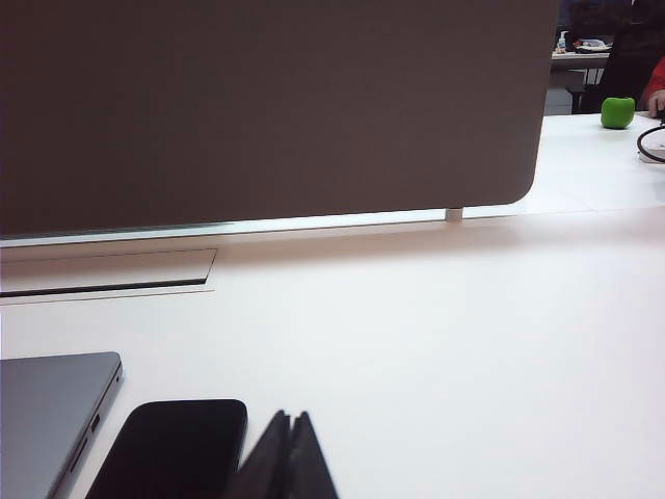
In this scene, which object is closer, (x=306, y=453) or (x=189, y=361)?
(x=306, y=453)

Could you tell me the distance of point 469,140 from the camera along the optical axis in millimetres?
595

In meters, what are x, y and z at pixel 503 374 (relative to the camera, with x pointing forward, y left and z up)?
(0.364, -0.126, -0.097)

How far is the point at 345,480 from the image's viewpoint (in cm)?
28.3

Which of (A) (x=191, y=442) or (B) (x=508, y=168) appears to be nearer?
(A) (x=191, y=442)

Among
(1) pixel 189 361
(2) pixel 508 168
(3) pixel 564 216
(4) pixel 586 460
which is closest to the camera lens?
(4) pixel 586 460

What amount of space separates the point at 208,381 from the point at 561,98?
158.36 inches

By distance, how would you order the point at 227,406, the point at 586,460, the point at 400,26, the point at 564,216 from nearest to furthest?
the point at 586,460 → the point at 227,406 → the point at 400,26 → the point at 564,216

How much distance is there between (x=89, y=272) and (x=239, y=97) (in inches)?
10.49

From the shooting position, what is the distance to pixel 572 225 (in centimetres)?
63.4

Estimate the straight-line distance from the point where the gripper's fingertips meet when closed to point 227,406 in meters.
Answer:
0.25

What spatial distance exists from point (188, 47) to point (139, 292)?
26.9 centimetres

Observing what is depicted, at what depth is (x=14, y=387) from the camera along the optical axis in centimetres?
34.0

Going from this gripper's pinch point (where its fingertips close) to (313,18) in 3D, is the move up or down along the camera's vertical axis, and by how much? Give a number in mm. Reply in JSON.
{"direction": "up", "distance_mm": 284}

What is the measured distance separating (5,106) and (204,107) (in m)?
0.22

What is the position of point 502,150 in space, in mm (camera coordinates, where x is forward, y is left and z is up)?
(606, -209, 125)

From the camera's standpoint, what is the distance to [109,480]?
0.902 ft

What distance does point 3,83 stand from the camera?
0.52 m

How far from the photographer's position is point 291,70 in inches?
21.01

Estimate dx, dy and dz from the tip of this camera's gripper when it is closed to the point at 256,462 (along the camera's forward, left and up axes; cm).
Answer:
(-1.4, 0.5, 0.0)

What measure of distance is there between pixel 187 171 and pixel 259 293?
7.81 inches

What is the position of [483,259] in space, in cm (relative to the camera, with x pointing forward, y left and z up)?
(54.9, -16.8, -1.3)

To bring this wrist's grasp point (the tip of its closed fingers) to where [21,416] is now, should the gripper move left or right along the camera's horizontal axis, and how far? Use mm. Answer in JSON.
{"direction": "left", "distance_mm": 201}

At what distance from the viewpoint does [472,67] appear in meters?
0.55

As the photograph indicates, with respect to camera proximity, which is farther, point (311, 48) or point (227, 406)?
point (311, 48)

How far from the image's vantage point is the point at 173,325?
0.44 m

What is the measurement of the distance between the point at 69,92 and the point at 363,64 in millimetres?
329
